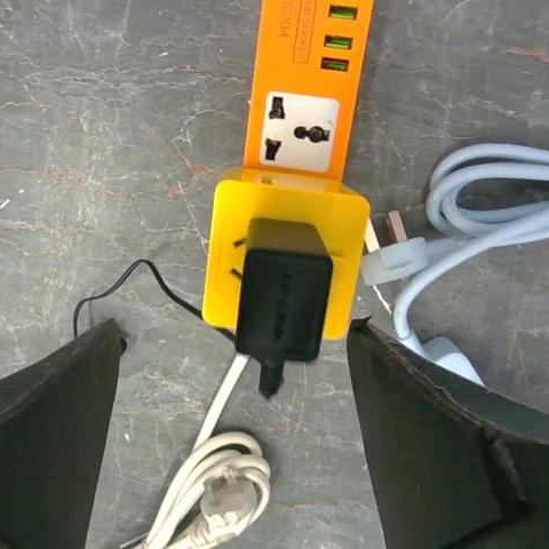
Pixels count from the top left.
[request] Would it be wrong to say the gripper is to the right of the yellow cube socket at (347, 252) in the wrist camera image?
a. yes
b. no
[reply] a.
[request] If the orange power strip at (305, 63) and the black plug at (283, 303) were towed in a line straight toward the camera, would the orange power strip at (305, 63) be in front?
a. no
b. yes
[reply] a.
[request] A robot must accept the correct claim about distance to the camera. Which does it accept: the black plug at (283, 303) is nearer or the orange power strip at (305, 63) is nearer?
a. the black plug is nearer
b. the orange power strip is nearer
[reply] a.
